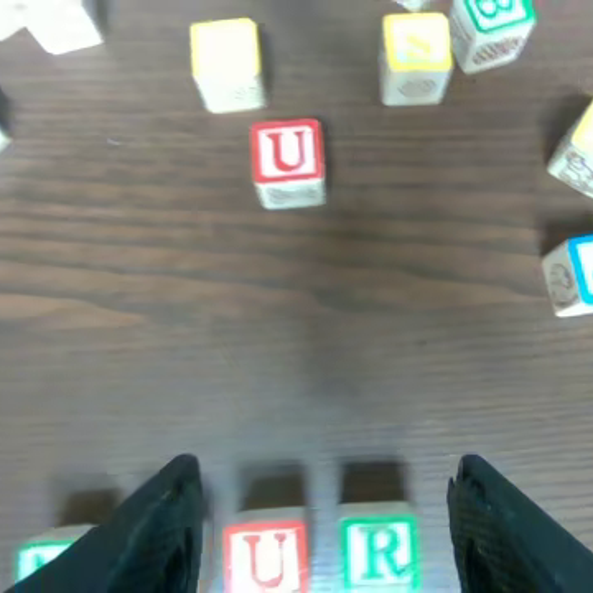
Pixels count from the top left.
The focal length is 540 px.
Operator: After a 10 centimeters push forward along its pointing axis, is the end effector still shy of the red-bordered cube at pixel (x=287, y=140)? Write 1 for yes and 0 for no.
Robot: 1
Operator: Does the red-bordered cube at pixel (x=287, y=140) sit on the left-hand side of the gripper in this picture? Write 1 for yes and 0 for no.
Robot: 1
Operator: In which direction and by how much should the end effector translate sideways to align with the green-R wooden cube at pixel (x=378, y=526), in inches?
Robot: It's 0.9 inches right.
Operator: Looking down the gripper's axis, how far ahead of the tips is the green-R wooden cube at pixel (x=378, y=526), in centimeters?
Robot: Roughly 7.5 centimeters.
